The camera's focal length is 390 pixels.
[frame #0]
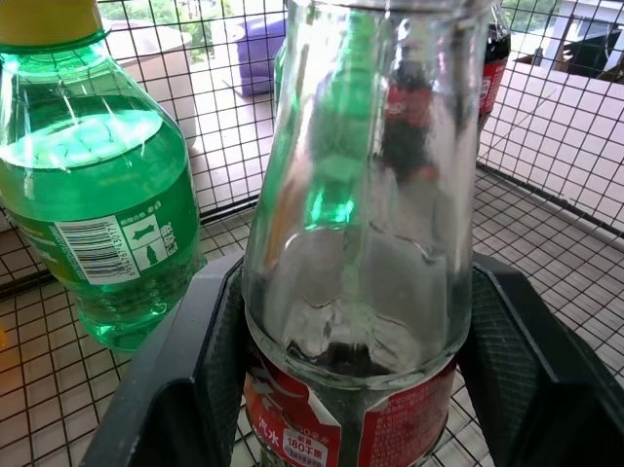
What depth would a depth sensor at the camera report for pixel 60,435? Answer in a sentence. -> From where the picture was taken, pixel 60,435 is about 17.5 cm away.
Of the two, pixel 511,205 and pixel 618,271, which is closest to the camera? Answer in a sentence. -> Between pixel 511,205 and pixel 618,271, the one that comes first in depth is pixel 618,271.
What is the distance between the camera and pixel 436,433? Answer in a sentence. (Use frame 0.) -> The camera's distance to pixel 436,433 comes out to 8.0 cm.
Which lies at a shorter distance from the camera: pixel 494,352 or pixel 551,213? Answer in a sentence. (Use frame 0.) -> Measured from the camera, the closer of pixel 494,352 and pixel 551,213 is pixel 494,352.
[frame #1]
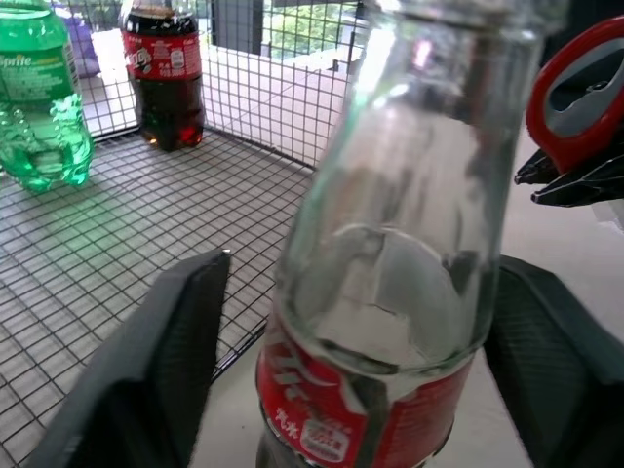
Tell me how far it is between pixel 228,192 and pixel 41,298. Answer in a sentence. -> Pixel 228,192 and pixel 41,298 are 14.5 cm apart.
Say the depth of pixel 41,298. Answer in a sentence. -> The camera's distance to pixel 41,298 comes out to 20.4 cm.
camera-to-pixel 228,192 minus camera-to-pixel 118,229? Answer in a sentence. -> The front-to-back separation from pixel 118,229 back to pixel 228,192 is 4.9 cm.
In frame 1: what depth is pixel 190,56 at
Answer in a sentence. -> The camera is separated from pixel 190,56 by 30.5 cm.
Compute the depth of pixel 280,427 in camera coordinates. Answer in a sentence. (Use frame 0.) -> The depth of pixel 280,427 is 7.6 cm.
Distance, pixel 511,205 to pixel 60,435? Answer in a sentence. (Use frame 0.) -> A string stretched from pixel 511,205 to pixel 60,435 would measure 34.1 cm.
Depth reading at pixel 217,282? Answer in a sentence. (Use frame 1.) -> Pixel 217,282 has a depth from the camera of 8.7 cm.
